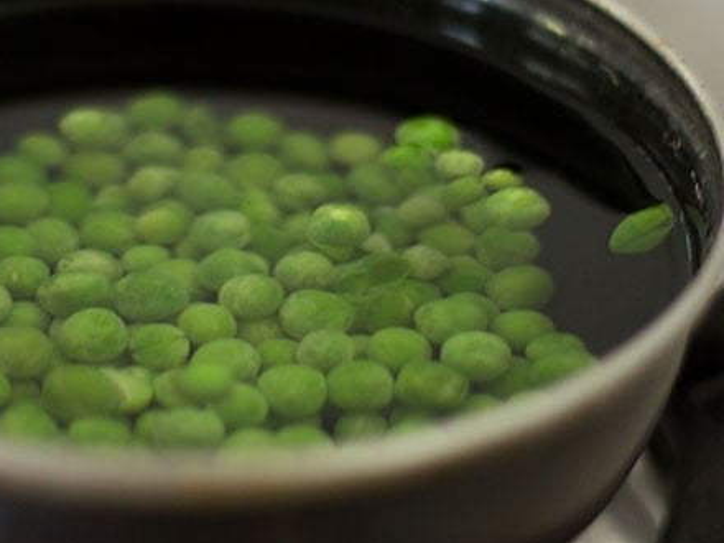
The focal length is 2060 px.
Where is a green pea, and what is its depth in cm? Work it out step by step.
Location: (79, 394)
Edges: (41, 390), (122, 399)
Size in pixels = sqrt((122 - 41)^2 + (399 - 390)^2) = 81 px
Physical size ≈ 1.1 cm
Distance = focal length * physical size / size in pixels = 2060 * 1.1 / 81 = 28.0 cm
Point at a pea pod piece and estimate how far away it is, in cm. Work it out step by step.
Location: (642, 231)
Edges: (609, 247), (673, 214)
Size in pixels = sqrt((673 - 609)^2 + (247 - 214)^2) = 72 px
Physical size ≈ 1.0 cm
Distance = focal length * physical size / size in pixels = 2060 * 1.0 / 72 = 28.6 cm
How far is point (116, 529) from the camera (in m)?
0.230
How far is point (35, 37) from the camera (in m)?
0.338
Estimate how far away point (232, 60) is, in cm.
34.2
